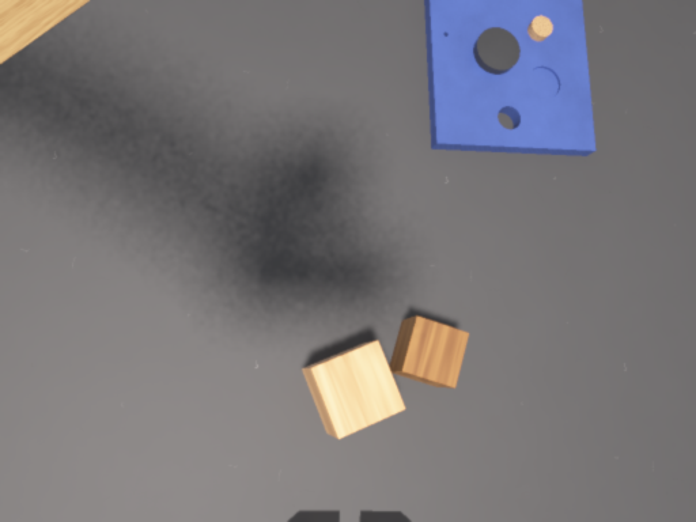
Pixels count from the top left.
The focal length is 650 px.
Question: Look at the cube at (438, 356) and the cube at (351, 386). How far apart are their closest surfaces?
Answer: 1.0 centimetres

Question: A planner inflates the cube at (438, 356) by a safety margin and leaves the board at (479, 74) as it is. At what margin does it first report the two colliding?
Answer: 14.0 centimetres

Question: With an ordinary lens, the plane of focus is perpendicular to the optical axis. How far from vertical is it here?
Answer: 75°

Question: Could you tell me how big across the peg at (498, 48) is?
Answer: 3.7 centimetres

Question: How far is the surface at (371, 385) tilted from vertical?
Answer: 90°

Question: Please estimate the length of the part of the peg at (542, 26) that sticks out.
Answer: 0.8 centimetres

